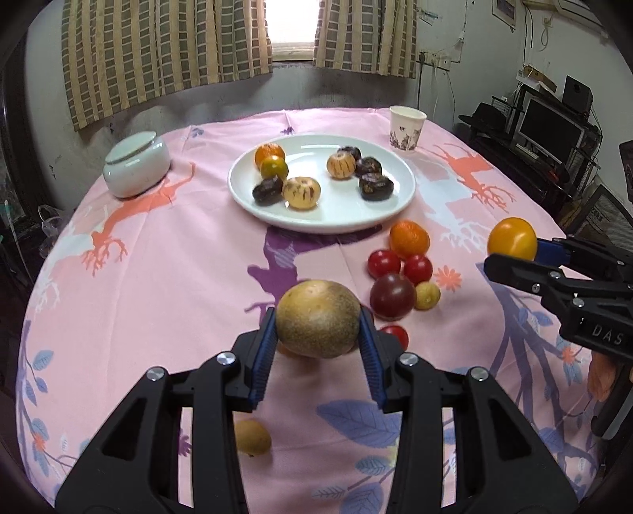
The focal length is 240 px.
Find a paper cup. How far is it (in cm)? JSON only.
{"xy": [406, 127], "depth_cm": 37.7}
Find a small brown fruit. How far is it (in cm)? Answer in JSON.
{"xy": [252, 437], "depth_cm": 11.7}
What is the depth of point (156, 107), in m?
0.72
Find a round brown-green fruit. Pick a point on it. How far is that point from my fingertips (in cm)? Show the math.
Where the fingertips would meet: pixel (315, 314), depth ≈ 13.1 cm
Round brown-green fruit: pixel (319, 318), depth ≈ 9.9 cm
Forward = object depth - fingertip depth = 9.9 - 13.1 = -3.2 cm
Right of the fingertips ≈ 0.1 cm
Down from the fingertips ≈ -0.6 cm
Total distance = √(forward² + right² + down²) = √((-3.2)² + 0.1² + (-0.6)²) = 3.3 cm
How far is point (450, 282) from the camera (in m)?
0.23
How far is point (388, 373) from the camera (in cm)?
7.3
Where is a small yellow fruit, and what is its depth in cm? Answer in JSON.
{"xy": [427, 295], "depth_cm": 19.5}
